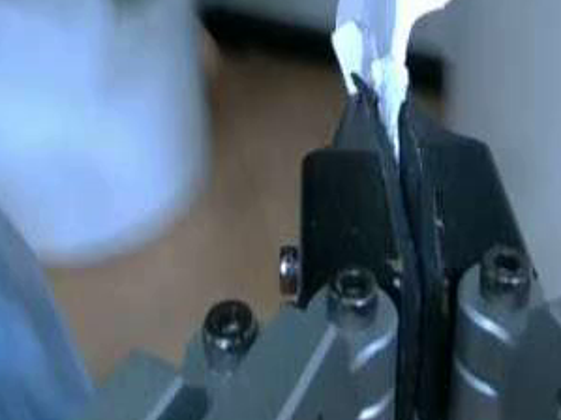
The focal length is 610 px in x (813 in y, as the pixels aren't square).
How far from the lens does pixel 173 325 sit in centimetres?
79.0

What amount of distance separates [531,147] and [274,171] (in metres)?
0.581

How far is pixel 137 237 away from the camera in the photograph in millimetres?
847

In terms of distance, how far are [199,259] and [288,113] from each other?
0.297 meters

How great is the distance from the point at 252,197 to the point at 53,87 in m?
0.326

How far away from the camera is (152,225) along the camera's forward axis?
85.1 centimetres

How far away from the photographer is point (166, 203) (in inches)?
33.40

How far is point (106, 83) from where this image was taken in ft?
2.388

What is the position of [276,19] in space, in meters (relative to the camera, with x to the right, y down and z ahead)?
(-0.006, -0.273, 1.142)

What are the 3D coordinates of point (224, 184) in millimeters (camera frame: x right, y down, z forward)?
(-86, -31, 954)

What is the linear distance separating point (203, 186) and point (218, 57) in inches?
12.32

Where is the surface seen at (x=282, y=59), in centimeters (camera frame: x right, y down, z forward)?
(0.5, -22.0, 116.1)

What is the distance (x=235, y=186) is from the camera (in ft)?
3.124

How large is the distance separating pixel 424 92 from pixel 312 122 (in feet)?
0.707

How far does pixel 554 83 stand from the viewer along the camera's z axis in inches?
14.97

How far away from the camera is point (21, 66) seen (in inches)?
27.46

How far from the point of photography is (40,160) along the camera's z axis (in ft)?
2.510
